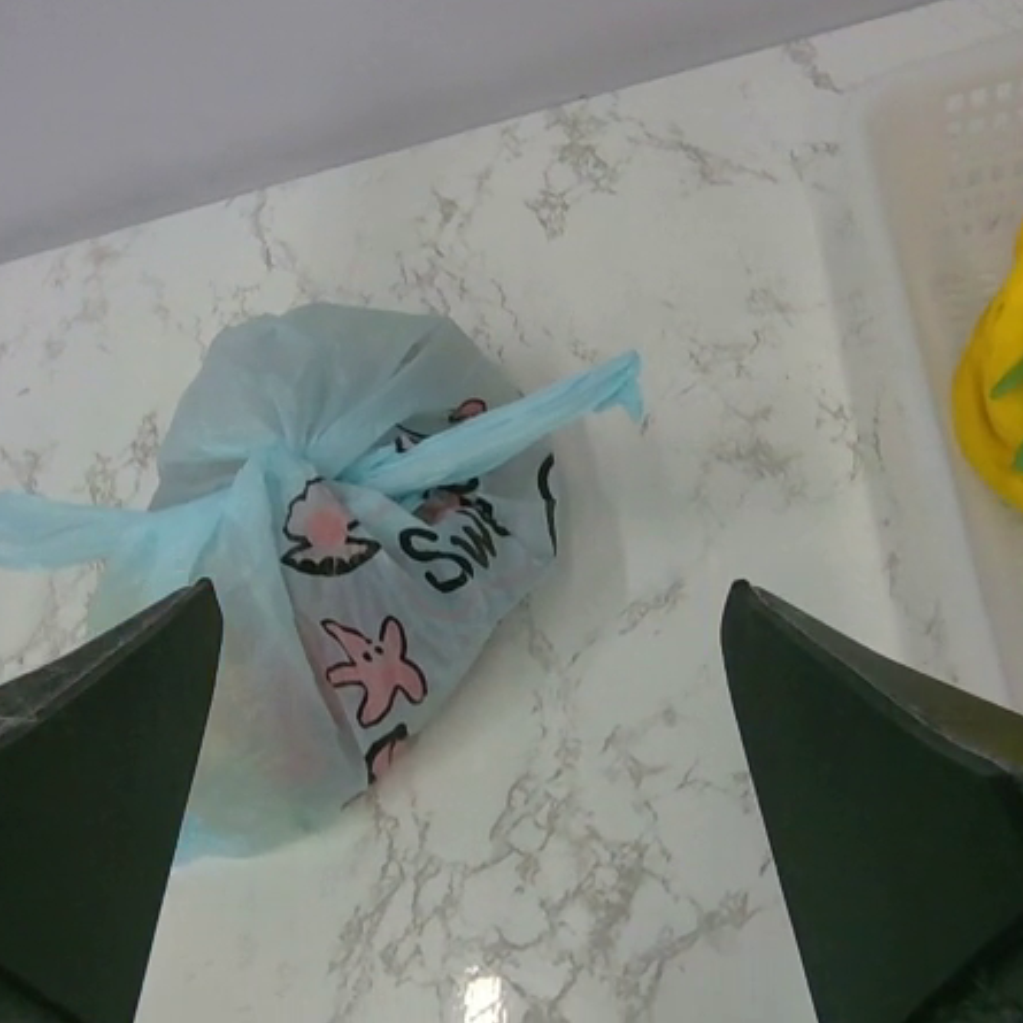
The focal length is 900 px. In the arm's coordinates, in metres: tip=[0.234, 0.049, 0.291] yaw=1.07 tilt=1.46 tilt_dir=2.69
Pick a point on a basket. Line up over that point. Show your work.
Basket: pixel (971, 134)
Going straight down, the gripper lands at: (718, 883)
Offset right in the picture ≈ 0.177 m
Offset up in the picture ≈ 0.306 m
Picture right, in the arm's axes = (cos(yaw), sin(yaw)) = (cos(1.07), sin(1.07)) = (0.480, 0.877)
Picture up, in the arm's axes = (-sin(yaw), cos(yaw)) = (-0.877, 0.480)
Move = offset right × picture right + offset up × picture up = 0.177 × (0.480, 0.877) + 0.306 × (-0.877, 0.480) = (-0.183, 0.302) m
Target = tip + move = (0.234, 0.049) + (-0.183, 0.302) = (0.051, 0.351) m
Distance to move = √((-0.183)² + 0.302²) = 0.353 m
Lined up before the move (within 0.02 m)? 0.353 ≥ 0.02, so no
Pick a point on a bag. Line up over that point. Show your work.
Bag: pixel (357, 490)
Going straight down, the gripper lands at: (718, 883)
Offset right in the picture ≈ -0.111 m
Offset up in the picture ≈ 0.142 m
Picture right, in the arm's axes = (cos(yaw), sin(yaw)) = (cos(1.07), sin(1.07)) = (0.480, 0.877)
Picture up, in the arm's axes = (-sin(yaw), cos(yaw)) = (-0.877, 0.480)
Move = offset right × picture right + offset up × picture up = -0.111 × (0.480, 0.877) + 0.142 × (-0.877, 0.480) = (-0.178, -0.029) m
Target = tip + move = (0.234, 0.049) + (-0.178, -0.029) = (0.056, 0.020) m
Distance to move = √((-0.178)² + (-0.029)²) = 0.180 m
Lined up before the move (within 0.02 m)? 0.180 ≥ 0.02, so no
